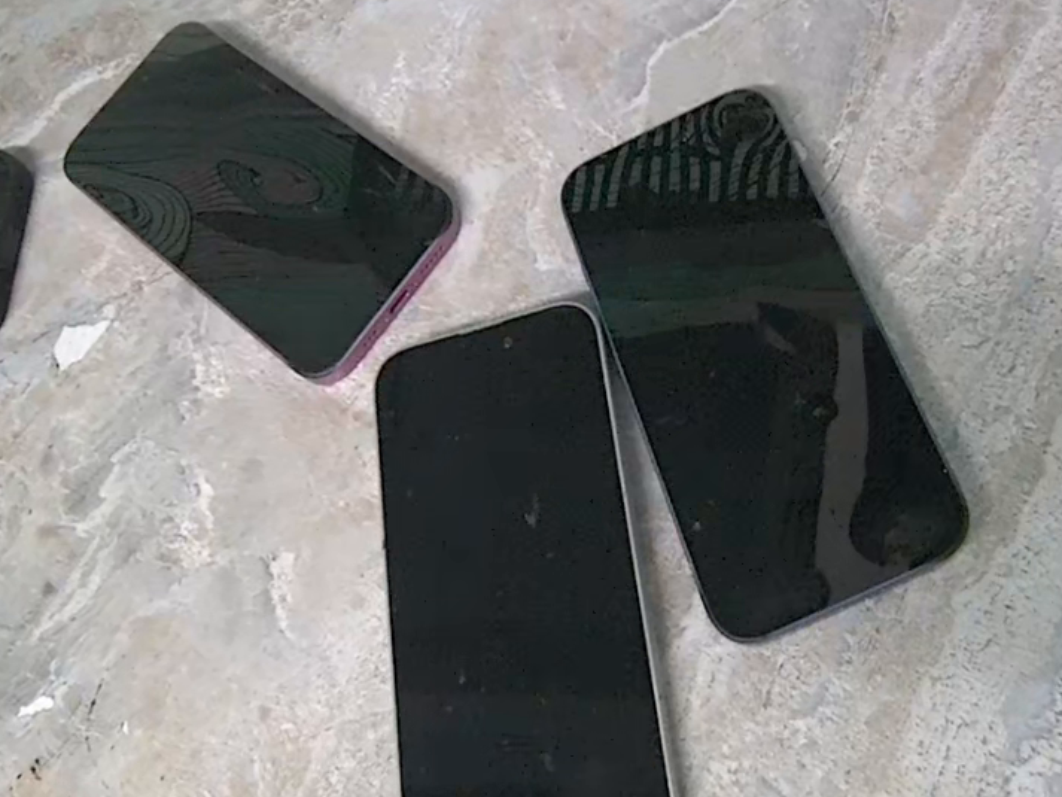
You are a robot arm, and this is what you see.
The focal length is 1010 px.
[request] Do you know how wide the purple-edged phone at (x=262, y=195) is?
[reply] around 7.1 cm
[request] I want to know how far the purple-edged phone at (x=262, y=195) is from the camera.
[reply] around 33.6 cm
